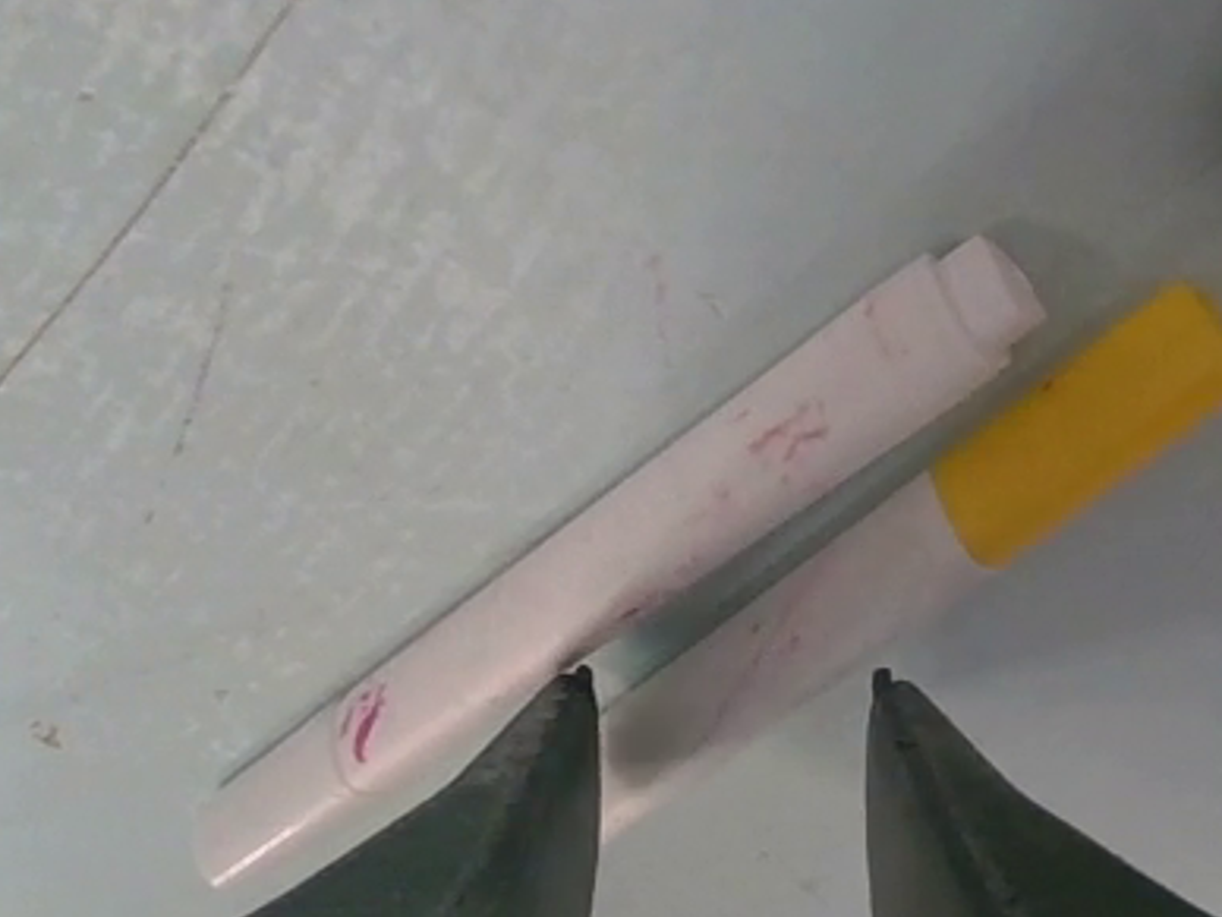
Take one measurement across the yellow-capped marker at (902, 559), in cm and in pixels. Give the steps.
Actual span ~ 1.2 cm
Edge pixels: (870, 515), (941, 612)
Span in pixels = sqrt((941 - 870)**2 + (612 - 515)**2) = 120 px
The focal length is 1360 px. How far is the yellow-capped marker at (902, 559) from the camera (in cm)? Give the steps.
Distance = focal length * actual span / span in pixels = 1360 * 1.2 / 120 = 13.6 cm
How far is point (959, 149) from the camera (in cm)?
11.9
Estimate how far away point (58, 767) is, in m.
0.175
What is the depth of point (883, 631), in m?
0.140
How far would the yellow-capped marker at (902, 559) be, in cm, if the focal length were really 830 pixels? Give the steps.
Distance = focal length * actual span / span in pixels = 830 * 1.2 / 120 = 8.3 cm
